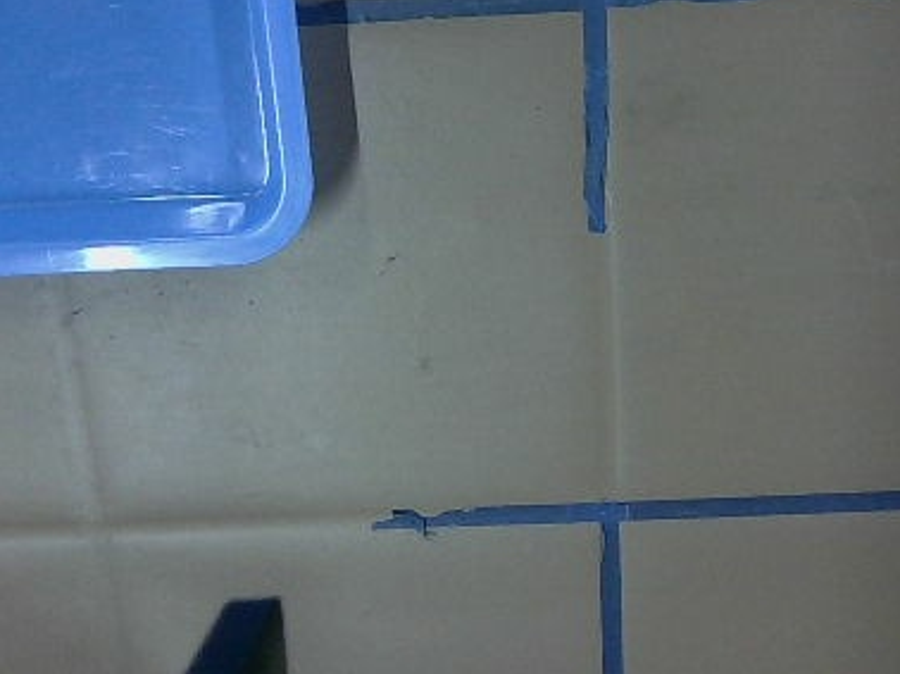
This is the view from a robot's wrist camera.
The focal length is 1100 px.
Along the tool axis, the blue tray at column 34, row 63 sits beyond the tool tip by 31.9 cm.
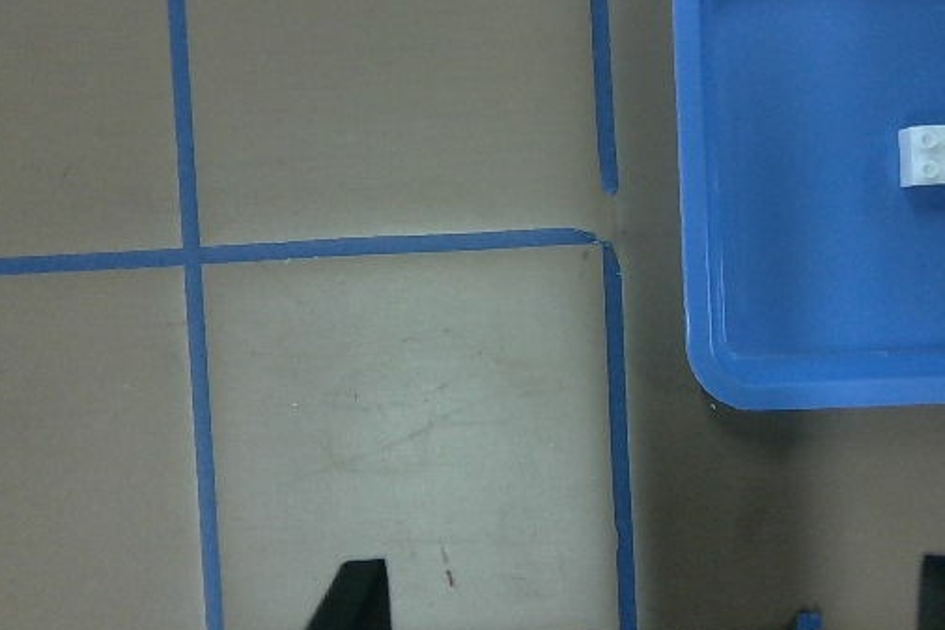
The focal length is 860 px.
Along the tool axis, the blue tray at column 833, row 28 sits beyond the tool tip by 34.4 cm.
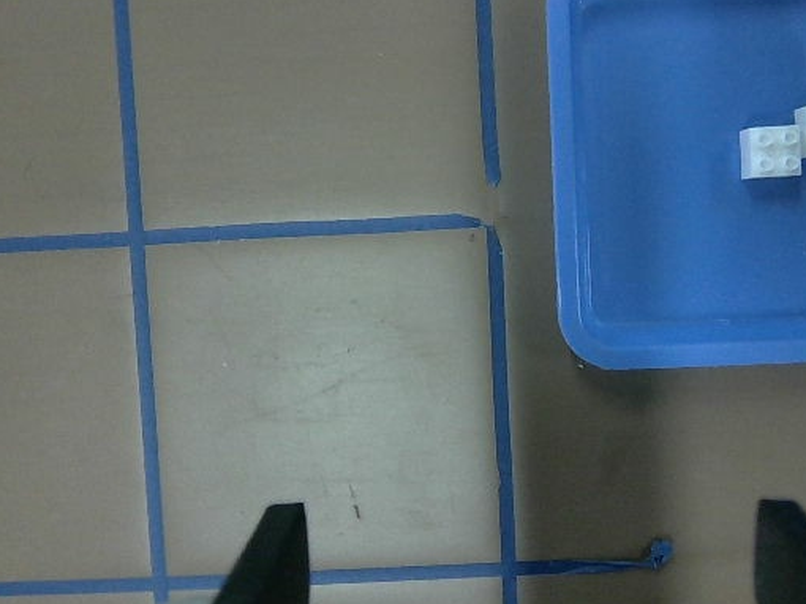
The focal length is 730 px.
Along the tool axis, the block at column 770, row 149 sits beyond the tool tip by 31.4 cm.
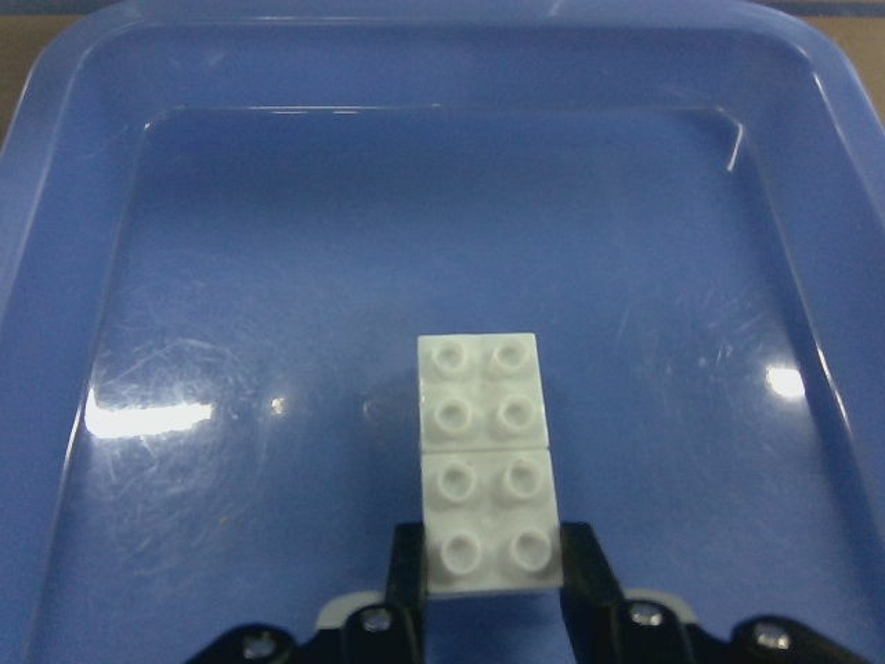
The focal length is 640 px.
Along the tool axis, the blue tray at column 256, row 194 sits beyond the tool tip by 6.4 cm.
